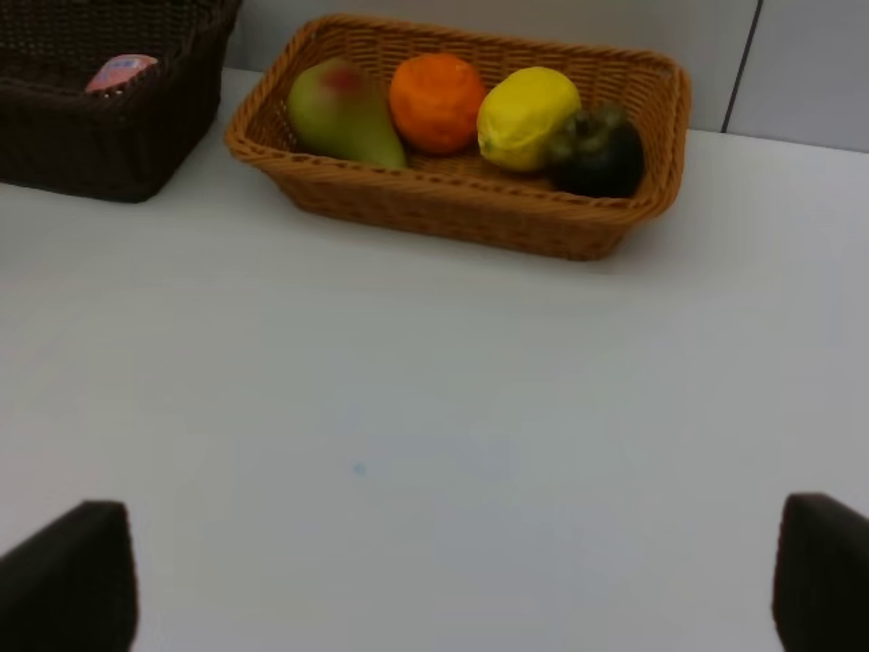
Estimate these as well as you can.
What is the real-world size of the light basket at (462, 218) at its longest? In inches, please. Reply in plain English.
It comes to about 11.7 in.
